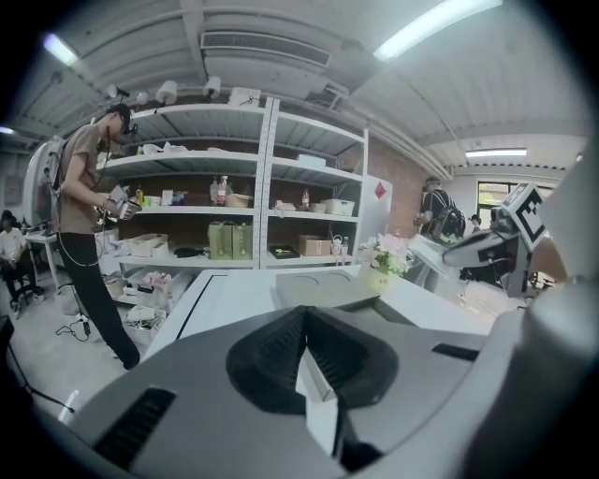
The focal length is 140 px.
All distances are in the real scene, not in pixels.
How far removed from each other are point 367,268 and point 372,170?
2401mm

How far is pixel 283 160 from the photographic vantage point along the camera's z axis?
104.6 cm

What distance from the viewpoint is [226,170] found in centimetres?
129.4

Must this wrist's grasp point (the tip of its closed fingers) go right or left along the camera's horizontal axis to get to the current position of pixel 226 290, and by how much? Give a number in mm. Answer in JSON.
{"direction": "left", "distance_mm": 230}

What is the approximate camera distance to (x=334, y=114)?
1.63 meters

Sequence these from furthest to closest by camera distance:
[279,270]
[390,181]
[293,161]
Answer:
[390,181]
[293,161]
[279,270]

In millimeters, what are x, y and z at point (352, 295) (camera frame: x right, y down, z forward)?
(123, 138, 324)

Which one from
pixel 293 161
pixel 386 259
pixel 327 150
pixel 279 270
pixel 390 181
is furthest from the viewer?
pixel 390 181

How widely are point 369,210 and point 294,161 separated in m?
0.97

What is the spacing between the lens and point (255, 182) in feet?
5.12

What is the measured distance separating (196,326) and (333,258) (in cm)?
128.5

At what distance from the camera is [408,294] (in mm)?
404

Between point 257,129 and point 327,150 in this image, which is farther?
point 327,150

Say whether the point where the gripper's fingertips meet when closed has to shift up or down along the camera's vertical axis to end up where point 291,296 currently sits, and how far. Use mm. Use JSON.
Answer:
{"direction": "down", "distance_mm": 76}

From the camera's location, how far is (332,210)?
1.30m

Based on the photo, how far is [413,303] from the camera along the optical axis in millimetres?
348

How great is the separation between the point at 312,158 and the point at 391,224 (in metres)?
2.27

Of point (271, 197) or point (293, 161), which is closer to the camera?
point (293, 161)

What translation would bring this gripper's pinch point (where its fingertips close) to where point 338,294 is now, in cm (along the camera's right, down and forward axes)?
(8.1, 8.2, 21.9)

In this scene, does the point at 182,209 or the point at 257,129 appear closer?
the point at 182,209

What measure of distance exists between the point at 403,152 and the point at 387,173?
72.6cm

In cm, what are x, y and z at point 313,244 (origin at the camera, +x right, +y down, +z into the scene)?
(10.6, 5.4, 134.8)

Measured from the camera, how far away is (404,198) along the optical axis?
2576 mm

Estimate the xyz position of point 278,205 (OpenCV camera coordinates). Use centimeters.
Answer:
(-19.4, -27.9, 114.0)

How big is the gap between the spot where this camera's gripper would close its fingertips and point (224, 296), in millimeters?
343

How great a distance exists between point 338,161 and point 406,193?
1.93 m

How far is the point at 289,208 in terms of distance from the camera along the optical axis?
1.20 m
